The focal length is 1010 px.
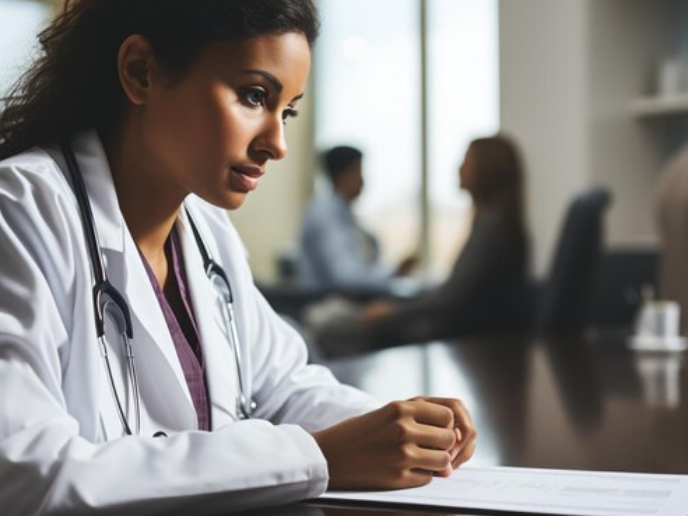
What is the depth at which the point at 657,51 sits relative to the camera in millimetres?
4708

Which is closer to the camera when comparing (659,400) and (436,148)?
(659,400)

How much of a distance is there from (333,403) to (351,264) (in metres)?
3.47

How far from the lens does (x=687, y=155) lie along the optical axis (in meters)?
2.65

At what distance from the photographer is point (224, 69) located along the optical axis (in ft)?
2.78

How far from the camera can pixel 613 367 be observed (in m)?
1.75

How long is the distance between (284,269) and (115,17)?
17.4ft

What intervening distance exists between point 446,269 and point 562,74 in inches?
69.8

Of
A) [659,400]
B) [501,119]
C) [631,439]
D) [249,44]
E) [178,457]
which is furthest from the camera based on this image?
[501,119]

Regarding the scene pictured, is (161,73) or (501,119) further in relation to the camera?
(501,119)

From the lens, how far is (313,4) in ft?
3.03

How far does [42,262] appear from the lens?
773mm

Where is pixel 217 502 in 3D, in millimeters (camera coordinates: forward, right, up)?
(695, -87, -169)

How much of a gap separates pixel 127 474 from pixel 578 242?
191 centimetres

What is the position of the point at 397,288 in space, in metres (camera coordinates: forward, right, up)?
(4.83, 0.26, -0.15)

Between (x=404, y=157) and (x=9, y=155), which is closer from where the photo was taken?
(x=9, y=155)

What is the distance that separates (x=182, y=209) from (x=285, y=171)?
18.9 ft

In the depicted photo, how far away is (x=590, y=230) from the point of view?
2444 millimetres

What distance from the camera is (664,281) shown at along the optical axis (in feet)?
8.77

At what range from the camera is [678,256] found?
2.60m

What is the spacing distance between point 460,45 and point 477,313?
9.59 feet

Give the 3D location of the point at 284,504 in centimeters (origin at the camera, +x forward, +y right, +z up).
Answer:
(73, -4, -18)

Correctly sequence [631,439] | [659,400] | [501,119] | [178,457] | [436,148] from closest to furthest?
1. [178,457]
2. [631,439]
3. [659,400]
4. [501,119]
5. [436,148]
